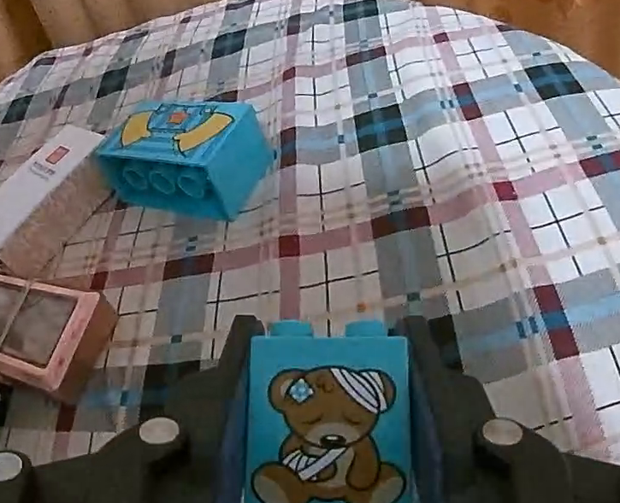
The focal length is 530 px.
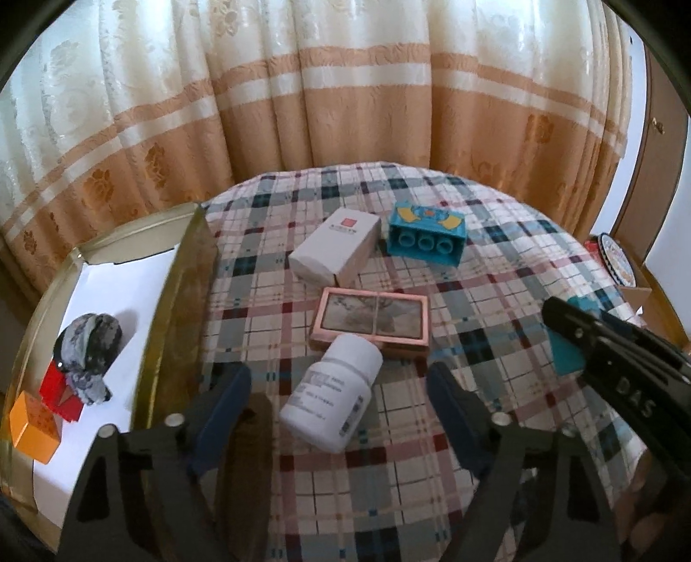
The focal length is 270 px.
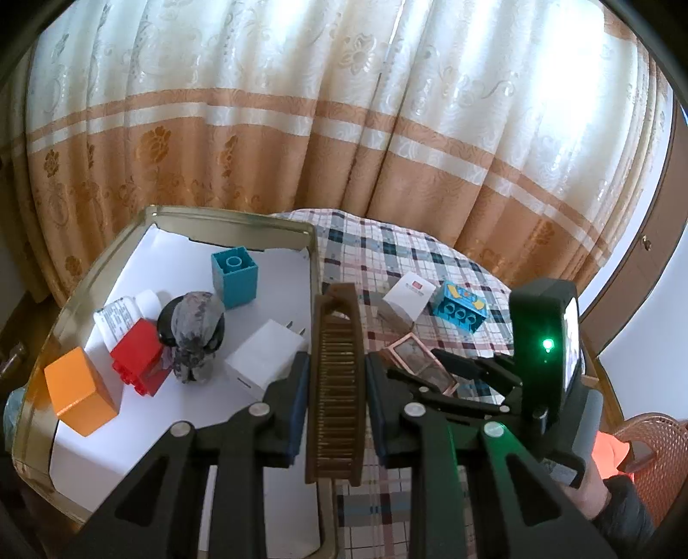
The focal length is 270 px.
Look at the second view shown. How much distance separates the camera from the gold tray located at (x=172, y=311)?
132 mm
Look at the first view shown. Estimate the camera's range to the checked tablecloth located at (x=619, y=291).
139 mm
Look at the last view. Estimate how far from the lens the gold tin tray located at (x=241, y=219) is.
262 mm
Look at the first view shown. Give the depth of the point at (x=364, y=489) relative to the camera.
95 mm
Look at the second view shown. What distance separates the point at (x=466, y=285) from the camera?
192 mm
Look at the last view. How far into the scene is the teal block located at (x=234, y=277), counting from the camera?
197 mm
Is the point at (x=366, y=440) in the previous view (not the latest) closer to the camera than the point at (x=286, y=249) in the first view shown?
yep
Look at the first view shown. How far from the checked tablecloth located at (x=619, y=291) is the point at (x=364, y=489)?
99 mm
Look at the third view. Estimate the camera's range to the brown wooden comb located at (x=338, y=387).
103 mm
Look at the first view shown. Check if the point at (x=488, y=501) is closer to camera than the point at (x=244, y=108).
yep
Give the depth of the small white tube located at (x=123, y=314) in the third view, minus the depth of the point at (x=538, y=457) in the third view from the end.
69 mm
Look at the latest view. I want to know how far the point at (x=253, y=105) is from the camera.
378 mm
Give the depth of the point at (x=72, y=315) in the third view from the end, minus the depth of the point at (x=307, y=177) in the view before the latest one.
-142 mm
